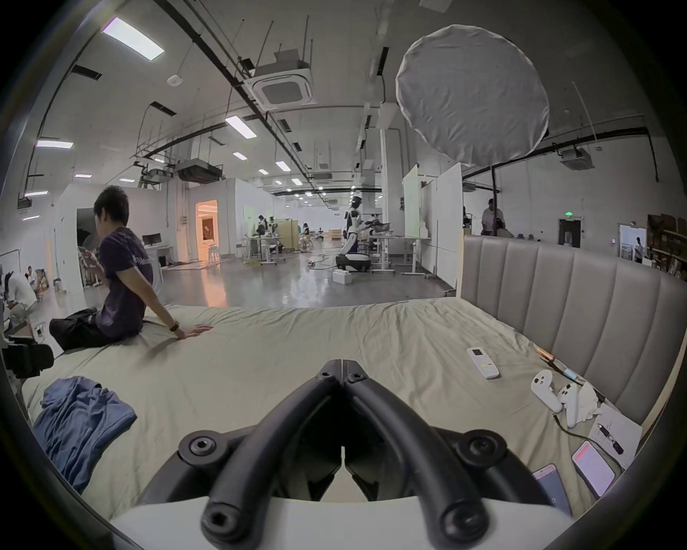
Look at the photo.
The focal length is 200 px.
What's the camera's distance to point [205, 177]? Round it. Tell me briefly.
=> Roughly 5.4 meters.
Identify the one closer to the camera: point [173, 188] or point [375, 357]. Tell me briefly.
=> Should be point [375, 357].
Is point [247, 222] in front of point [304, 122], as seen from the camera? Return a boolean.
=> false
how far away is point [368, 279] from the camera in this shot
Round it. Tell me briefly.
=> Point [368, 279] sits about 3.5 meters away.
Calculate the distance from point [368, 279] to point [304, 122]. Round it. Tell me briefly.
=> Just about 5.8 meters.
